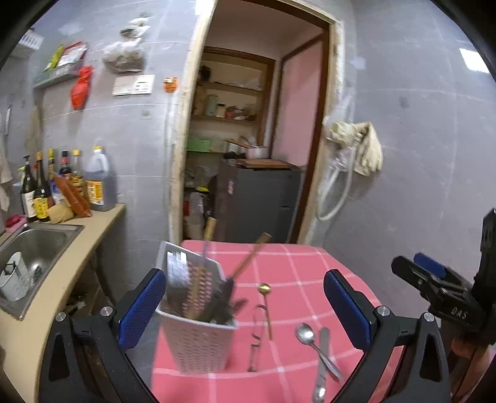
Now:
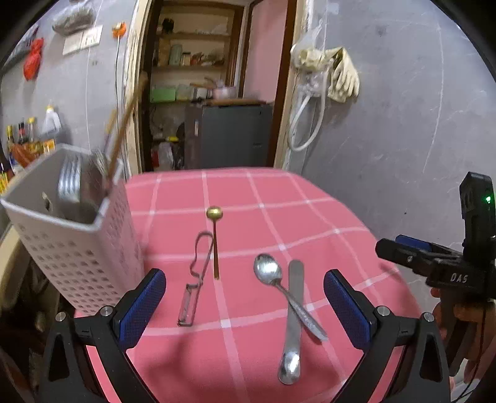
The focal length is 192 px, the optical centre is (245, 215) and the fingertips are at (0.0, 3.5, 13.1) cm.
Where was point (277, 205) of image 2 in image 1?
[311, 282]
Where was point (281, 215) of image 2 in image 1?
[314, 291]
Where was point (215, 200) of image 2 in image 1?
[264, 276]
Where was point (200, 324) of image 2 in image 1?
[263, 370]
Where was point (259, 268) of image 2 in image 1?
[300, 334]
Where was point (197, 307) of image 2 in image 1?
[259, 359]
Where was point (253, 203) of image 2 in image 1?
[293, 280]
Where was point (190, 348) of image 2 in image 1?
[257, 385]
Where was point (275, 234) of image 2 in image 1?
[309, 307]
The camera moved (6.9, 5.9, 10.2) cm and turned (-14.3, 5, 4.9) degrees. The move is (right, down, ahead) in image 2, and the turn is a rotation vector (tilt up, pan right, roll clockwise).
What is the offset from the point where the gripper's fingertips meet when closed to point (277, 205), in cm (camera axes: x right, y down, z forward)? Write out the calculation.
Match in image 1: (311, 282)
Lens distortion: too large to triangulate
Depth ≈ 37.0 cm
Right of the camera ≈ 6.3 cm
Down from the camera ≈ -2.1 cm
Offset = (right, down, depth) - fingertips = (6.3, -2.1, 37.0) - (0.0, 3.5, 13.1) = (6.3, -5.6, 23.9) cm
Between the fingers? no
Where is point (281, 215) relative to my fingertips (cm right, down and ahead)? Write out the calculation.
Match in image 1: (314, 291)
Lens distortion: too large to triangulate
Depth ≈ 34.6 cm
Right of the camera ≈ 6.7 cm
Down from the camera ≈ 0.0 cm
Offset = (right, down, depth) - fingertips = (6.7, 0.0, 34.6) - (0.0, 3.5, 13.1) = (6.7, -3.5, 21.5) cm
Between the fingers? no
